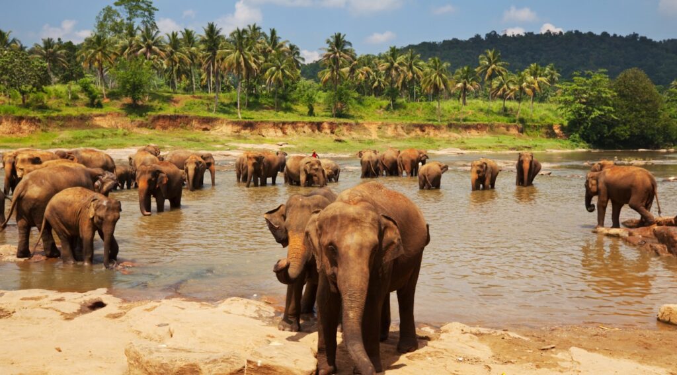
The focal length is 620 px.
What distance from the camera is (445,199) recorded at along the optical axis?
938 inches

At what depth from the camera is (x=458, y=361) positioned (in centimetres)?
628

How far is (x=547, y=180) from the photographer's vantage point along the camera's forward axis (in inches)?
1294

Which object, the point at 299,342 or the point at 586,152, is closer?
the point at 299,342

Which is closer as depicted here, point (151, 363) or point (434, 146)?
point (151, 363)

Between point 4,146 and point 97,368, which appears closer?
point 97,368

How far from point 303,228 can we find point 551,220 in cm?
1319

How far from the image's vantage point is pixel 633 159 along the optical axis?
55344mm

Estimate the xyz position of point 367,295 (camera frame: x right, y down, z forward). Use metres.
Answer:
(0.25, 0.93, 5.36)

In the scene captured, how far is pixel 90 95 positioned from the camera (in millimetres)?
63562

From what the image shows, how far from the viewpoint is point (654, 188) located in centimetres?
1539

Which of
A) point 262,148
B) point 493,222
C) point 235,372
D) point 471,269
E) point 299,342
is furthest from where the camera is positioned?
point 262,148

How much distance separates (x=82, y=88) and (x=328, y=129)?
86.8 feet

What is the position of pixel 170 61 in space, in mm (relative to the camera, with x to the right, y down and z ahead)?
(-21191, -16008, 78625)

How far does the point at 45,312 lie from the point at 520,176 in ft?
80.2

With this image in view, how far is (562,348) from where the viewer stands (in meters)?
7.10

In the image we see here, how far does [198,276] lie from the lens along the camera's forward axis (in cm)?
1094

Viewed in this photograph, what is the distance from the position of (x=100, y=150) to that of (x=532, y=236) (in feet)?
129

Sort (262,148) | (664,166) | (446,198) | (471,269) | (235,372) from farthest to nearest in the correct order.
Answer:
(262,148)
(664,166)
(446,198)
(471,269)
(235,372)

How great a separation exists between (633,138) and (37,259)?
78.2 metres

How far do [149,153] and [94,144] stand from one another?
27081mm

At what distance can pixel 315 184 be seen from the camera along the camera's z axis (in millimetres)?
27969

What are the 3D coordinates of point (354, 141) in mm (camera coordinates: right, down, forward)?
(1705, -5043, 68250)
